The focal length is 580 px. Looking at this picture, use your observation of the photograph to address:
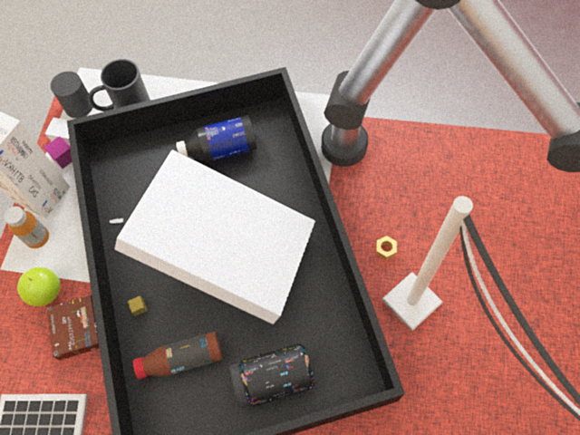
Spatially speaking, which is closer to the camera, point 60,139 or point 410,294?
point 410,294

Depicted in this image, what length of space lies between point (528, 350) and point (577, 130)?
0.351 m

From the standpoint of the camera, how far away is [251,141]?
102.2cm

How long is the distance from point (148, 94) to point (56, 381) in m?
0.529

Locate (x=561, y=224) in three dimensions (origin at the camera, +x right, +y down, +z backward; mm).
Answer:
(461, 12, -989)

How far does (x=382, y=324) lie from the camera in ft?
3.029

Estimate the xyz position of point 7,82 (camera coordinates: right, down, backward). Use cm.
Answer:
(-94.9, -45.5, -195.6)

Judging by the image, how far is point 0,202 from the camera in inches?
69.19

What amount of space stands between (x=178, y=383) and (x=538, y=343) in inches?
20.39

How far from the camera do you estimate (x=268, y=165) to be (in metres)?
1.052

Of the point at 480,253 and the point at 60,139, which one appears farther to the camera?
the point at 60,139

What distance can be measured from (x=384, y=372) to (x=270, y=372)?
16.8 centimetres

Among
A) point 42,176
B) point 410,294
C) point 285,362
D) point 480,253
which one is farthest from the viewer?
point 42,176

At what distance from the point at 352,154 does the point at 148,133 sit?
1.258 feet

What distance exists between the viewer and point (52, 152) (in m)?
1.038

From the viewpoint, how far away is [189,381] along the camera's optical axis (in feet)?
2.920

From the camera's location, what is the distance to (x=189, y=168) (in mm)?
921

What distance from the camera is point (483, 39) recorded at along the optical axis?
0.690 meters

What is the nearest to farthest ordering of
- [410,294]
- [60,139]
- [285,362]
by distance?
[285,362], [410,294], [60,139]

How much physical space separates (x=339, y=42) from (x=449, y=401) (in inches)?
55.99

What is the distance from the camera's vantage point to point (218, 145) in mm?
1012

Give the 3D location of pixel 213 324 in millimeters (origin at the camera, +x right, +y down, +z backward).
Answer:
(-122, 171, -927)
